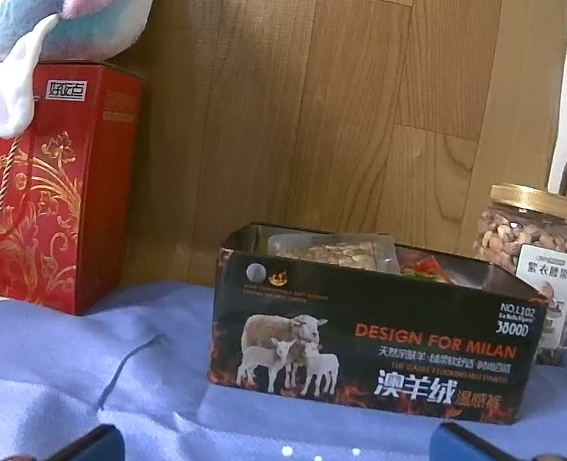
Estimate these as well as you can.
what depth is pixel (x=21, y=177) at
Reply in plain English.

Roughly 33.6 cm from the viewpoint.

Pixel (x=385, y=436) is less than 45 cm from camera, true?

Yes.

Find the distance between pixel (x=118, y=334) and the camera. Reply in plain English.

It's roughly 31.2 cm from the lens.

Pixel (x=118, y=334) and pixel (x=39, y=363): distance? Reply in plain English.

About 6.3 cm.

